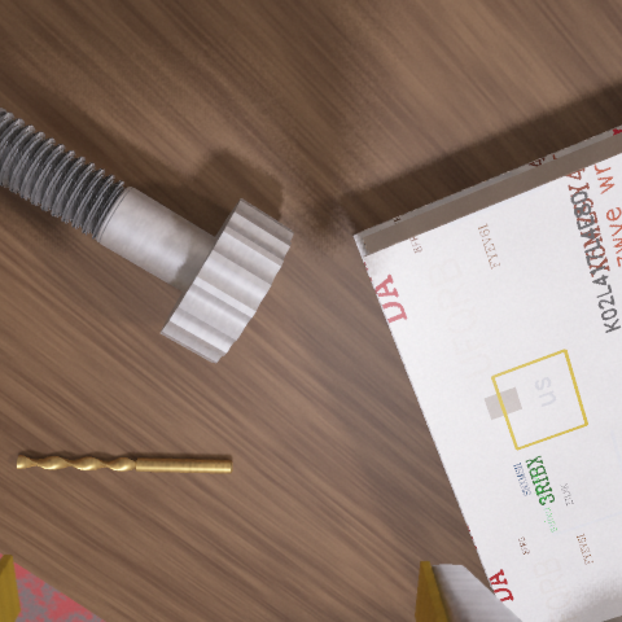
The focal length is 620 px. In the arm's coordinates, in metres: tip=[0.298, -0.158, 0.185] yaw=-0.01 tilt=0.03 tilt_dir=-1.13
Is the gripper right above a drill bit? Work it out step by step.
Drill bit: pixel (131, 464)
Where the gripper would land: (249, 350)
Gap right in the image ~ -0.036 m
Gap up in the image ~ -0.036 m
Image right, in the arm's axes = (cos(yaw), sin(yaw)) = (cos(-0.01), sin(-0.01)) = (1.000, -0.010)
Image up, in the arm's axes = (-sin(yaw), cos(yaw)) = (0.010, 1.000)
Move = gap right * image right + gap up * image up = -0.036 * (1.000, -0.010) + (-0.036) * (0.010, 1.000) = (-0.036, -0.036) m
Target = tip + move = (0.298, -0.158) + (-0.036, -0.036) = (0.262, -0.194) m
Distance to move = sqrt((-0.036)**2 + (-0.036)**2) = 0.051 m
Lined up (within 0.02 m)? 0.051 >= 0.02, so no
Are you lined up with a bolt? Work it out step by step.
Bolt: pixel (143, 231)
Where the gripper would land: (249, 350)
Gap right in the image ~ -0.022 m
Gap up in the image ~ 0.041 m
Image right, in the arm's axes = (cos(yaw), sin(yaw)) = (cos(-0.01), sin(-0.01)) = (1.000, -0.010)
Image up, in the arm's axes = (-sin(yaw), cos(yaw)) = (0.010, 1.000)
Move = gap right * image right + gap up * image up = -0.022 * (1.000, -0.010) + 0.041 * (0.010, 1.000) = (-0.022, 0.041) m
Target = tip + move = (0.298, -0.158) + (-0.022, 0.041) = (0.276, -0.117) m
Distance to move = sqrt((-0.022)**2 + 0.041**2) = 0.047 m
Lined up (within 0.02 m)? 0.047 >= 0.02, so no
